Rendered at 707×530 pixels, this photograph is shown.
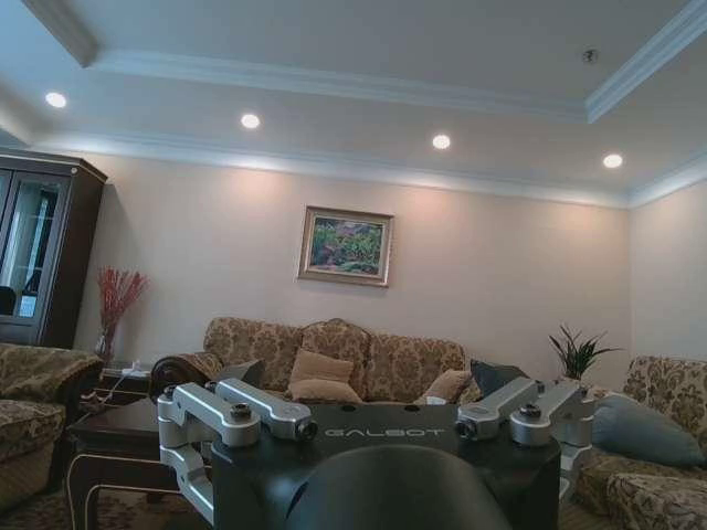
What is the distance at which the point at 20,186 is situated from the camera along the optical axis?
3.36m

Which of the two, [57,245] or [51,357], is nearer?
[51,357]

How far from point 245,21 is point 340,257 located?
6.389 feet

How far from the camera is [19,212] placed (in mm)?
3346

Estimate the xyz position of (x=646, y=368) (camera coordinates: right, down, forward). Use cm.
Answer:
(173.3, 57.8, 248.3)

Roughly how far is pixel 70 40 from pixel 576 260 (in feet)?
13.86

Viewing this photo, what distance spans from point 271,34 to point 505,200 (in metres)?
2.48

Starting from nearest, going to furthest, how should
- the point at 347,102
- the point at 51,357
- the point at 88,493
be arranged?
the point at 88,493, the point at 51,357, the point at 347,102

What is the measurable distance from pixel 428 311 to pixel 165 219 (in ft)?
8.01

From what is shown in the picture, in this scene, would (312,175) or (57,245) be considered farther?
(312,175)

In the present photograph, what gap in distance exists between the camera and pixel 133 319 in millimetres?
3635

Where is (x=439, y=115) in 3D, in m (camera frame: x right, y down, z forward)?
(0.657, -1.106, 3.105)

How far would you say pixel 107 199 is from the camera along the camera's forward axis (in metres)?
3.80

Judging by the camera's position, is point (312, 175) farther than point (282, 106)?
Yes

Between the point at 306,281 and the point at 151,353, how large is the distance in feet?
4.66

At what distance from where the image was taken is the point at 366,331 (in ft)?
12.10

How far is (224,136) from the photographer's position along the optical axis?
3.80m

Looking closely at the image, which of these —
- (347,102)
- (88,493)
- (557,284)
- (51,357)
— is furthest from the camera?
(557,284)

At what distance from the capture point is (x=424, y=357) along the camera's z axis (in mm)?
3373

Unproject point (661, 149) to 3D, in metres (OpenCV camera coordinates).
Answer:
(2.398, -0.914, 3.275)

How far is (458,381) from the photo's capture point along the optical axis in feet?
9.54

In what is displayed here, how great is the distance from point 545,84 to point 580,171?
4.216 feet

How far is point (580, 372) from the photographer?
3345mm
